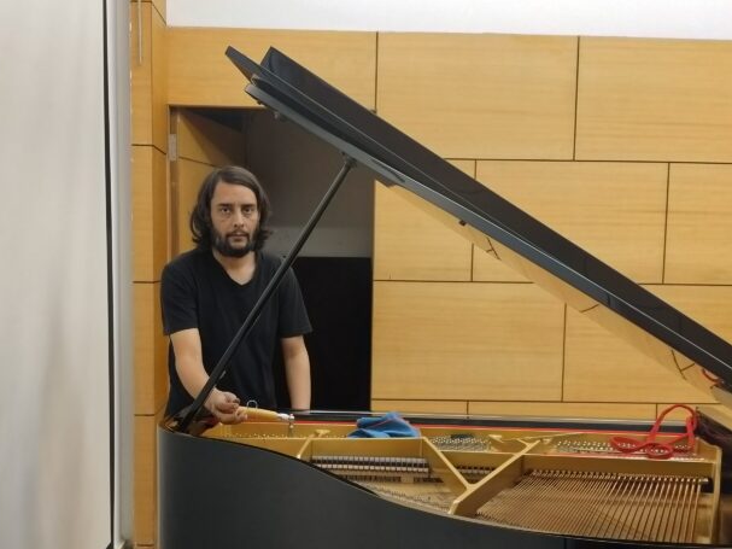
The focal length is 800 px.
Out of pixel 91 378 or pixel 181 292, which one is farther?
pixel 91 378

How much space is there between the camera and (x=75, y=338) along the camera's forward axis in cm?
256

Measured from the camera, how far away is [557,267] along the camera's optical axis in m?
1.27

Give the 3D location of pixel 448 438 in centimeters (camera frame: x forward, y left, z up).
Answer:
(208, -22, -43)

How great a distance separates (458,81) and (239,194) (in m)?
1.41

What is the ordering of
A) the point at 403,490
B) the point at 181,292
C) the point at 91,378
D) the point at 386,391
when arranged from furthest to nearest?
the point at 386,391
the point at 91,378
the point at 181,292
the point at 403,490

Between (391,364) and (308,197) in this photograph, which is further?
(308,197)

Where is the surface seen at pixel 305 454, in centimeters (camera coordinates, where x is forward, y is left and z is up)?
(186, 14, -43)

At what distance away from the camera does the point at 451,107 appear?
335 cm

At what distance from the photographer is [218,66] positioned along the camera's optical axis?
3.33m

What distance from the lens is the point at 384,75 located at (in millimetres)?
3343

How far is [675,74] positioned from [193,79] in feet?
6.44

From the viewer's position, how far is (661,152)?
3.37 meters

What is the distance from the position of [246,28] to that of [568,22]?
4.38ft

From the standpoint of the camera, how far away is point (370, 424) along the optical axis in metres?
2.07

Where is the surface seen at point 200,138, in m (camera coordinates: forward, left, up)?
(3.60, 0.73, 0.60)

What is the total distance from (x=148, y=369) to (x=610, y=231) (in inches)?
77.2

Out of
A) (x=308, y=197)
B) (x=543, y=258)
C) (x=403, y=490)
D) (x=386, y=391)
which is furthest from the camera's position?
(x=308, y=197)

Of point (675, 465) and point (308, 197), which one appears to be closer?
point (675, 465)

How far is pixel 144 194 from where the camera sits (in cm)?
310

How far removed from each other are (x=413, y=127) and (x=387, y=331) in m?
0.84

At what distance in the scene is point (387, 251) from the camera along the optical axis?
11.0 feet

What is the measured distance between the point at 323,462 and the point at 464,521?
71 centimetres
